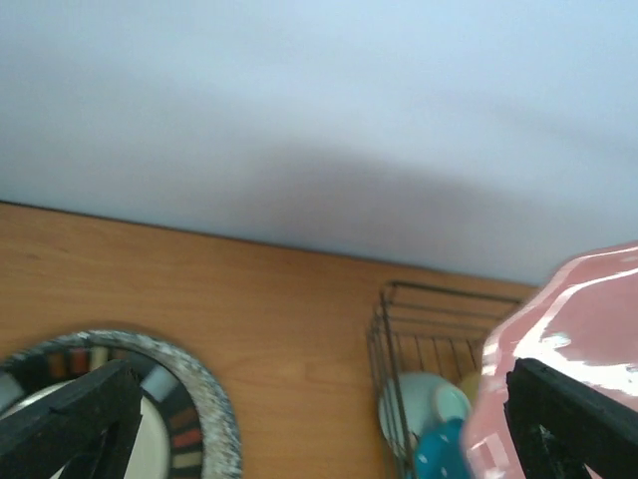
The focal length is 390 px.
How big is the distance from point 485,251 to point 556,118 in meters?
0.260

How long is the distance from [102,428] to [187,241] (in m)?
0.506

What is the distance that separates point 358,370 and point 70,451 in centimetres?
48.1

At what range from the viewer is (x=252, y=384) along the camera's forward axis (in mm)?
462

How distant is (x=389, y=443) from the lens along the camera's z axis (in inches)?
17.73

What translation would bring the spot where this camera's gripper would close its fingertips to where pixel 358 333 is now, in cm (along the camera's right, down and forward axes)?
(6.0, 9.8, 46.2)

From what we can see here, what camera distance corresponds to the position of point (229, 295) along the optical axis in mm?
530

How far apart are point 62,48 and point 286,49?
223mm

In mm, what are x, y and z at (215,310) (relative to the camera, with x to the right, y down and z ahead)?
(-130, 92, 508)

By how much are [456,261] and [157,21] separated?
570 millimetres

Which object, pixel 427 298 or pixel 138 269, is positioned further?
pixel 427 298

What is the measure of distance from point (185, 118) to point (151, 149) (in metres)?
0.067

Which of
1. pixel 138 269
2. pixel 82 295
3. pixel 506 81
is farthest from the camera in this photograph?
pixel 138 269

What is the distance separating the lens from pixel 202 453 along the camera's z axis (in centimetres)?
36.7

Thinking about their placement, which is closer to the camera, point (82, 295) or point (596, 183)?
point (82, 295)

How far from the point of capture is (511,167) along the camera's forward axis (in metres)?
0.531

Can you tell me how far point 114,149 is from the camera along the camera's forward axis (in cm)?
47.3

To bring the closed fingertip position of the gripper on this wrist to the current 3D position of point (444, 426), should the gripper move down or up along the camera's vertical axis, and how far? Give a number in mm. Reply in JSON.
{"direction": "down", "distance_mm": 155}

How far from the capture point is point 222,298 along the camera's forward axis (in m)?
0.523

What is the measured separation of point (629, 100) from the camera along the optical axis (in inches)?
18.23

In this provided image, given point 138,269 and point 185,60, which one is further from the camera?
point 138,269

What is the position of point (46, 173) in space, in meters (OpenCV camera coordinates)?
(-0.345, -0.086, 0.495)

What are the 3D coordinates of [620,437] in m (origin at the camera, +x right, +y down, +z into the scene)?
(0.047, 0.030, 0.059)

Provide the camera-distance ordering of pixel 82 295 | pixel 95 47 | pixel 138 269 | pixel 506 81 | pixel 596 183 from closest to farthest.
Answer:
pixel 95 47 < pixel 506 81 < pixel 82 295 < pixel 138 269 < pixel 596 183

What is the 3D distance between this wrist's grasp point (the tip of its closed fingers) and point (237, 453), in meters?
0.356

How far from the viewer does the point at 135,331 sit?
457 millimetres

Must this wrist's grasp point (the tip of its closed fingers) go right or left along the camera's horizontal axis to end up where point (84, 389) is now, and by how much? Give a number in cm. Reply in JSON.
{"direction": "left", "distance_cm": 4.6}
